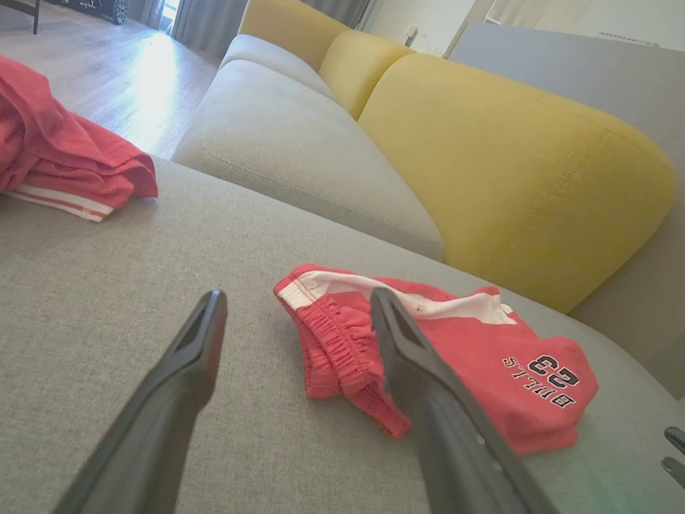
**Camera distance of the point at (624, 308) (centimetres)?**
I'd say 80.8cm.

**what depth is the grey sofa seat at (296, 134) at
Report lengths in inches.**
It's about 30.9in away.

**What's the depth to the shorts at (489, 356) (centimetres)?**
Roughly 32.8cm.

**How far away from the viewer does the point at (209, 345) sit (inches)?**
3.2in.

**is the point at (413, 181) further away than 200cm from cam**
no

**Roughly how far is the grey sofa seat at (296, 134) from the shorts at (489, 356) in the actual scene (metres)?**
Straight line: 0.619m.

